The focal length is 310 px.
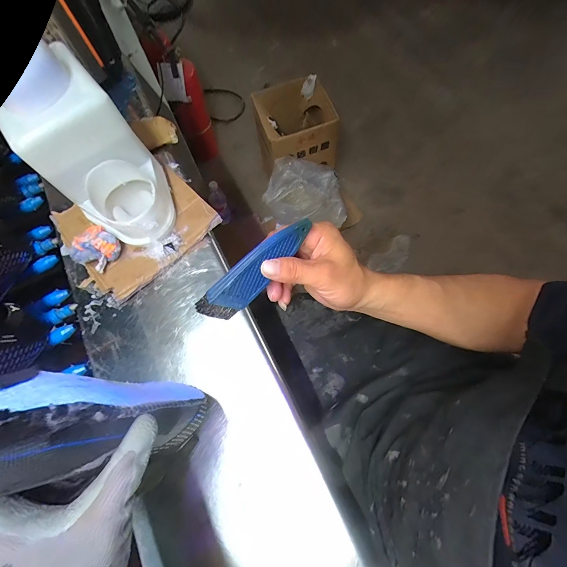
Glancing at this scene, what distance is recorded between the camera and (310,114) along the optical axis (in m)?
1.206

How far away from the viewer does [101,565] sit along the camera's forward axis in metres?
0.197

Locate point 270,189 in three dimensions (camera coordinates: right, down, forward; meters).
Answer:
(-0.043, -0.313, 1.030)

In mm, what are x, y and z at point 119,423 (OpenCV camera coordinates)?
(-116, 98, 217)

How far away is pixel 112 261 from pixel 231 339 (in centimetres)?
22.4

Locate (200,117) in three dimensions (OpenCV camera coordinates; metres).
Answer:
(-0.344, -0.690, 1.278)

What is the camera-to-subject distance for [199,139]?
1.332 m

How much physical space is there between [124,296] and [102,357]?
9.0 cm

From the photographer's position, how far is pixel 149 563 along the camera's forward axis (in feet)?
1.146

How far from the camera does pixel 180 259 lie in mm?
474

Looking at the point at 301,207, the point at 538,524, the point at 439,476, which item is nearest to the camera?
the point at 538,524

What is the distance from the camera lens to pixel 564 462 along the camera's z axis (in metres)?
0.183

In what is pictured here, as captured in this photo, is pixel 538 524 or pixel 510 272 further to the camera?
pixel 510 272

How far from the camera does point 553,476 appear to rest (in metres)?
0.184

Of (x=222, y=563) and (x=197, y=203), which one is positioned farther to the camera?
(x=197, y=203)

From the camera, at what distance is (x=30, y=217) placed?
58.2cm

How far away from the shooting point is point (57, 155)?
0.410 meters

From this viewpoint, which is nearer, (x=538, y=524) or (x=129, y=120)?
(x=538, y=524)

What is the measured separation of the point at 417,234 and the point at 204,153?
0.991 m

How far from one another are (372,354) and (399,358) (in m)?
0.050

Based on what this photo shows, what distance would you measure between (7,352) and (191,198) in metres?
0.338

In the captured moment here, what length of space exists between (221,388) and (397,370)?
27.5 centimetres

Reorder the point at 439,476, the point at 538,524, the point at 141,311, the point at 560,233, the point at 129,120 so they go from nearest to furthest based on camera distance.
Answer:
the point at 538,524 < the point at 439,476 < the point at 141,311 < the point at 129,120 < the point at 560,233
